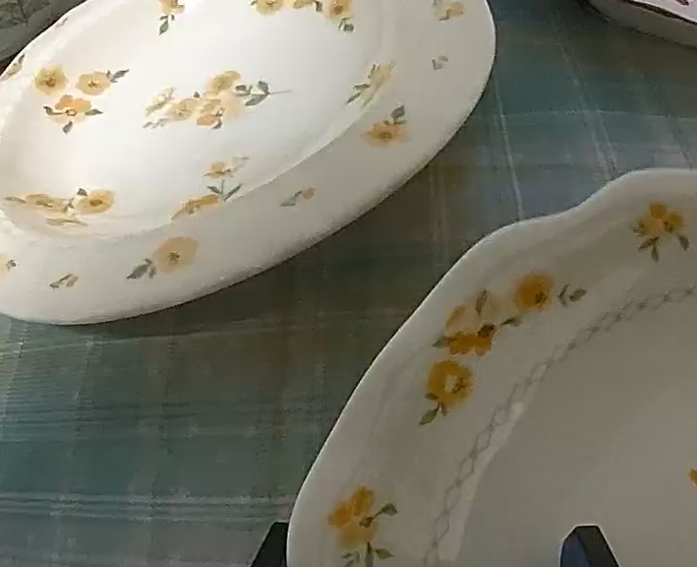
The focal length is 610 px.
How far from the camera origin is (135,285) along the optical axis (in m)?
0.14

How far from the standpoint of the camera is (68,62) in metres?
0.23

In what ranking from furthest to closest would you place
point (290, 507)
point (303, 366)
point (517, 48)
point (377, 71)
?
point (517, 48) > point (377, 71) > point (303, 366) > point (290, 507)

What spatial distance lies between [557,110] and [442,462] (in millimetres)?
140

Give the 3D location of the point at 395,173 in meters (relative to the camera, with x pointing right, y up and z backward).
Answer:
(0.011, 0.027, -0.146)

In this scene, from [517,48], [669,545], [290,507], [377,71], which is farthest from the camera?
[517,48]

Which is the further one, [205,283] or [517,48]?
[517,48]

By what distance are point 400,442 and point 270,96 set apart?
14.8cm

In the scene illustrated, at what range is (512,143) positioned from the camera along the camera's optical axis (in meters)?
0.19

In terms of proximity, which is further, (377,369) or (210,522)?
(210,522)

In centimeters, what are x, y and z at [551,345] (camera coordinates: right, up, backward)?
(4.5, -1.3, -12.8)

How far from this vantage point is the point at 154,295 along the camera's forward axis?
138mm

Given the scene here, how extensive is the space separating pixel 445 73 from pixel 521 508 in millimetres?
119

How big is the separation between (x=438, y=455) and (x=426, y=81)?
10.4cm

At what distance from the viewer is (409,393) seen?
0.11 m

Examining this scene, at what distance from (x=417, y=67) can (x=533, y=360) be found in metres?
0.09

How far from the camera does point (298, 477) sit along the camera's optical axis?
0.465 ft

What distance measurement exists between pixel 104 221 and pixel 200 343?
0.186 feet

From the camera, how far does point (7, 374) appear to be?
17.6 centimetres

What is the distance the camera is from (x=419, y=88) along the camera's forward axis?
0.16 m

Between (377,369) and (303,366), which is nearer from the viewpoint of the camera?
(377,369)

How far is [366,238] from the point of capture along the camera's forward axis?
17.9 cm

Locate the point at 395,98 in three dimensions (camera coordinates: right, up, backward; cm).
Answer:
(1.2, 5.1, -16.3)
